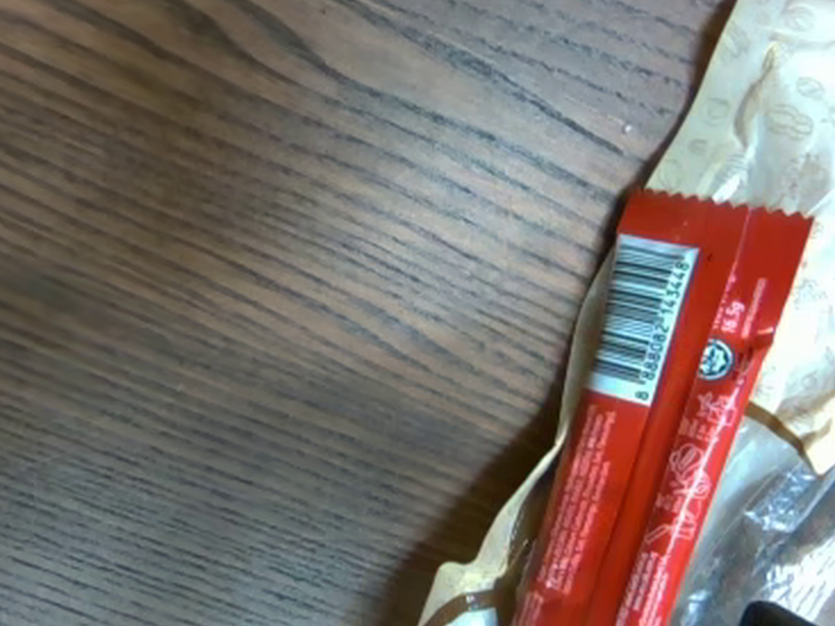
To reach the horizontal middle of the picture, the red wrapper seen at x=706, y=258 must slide left.
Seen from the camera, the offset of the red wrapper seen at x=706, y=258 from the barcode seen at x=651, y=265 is 9 millimeters to the right, 1 millimeter up and 5 millimeters back.
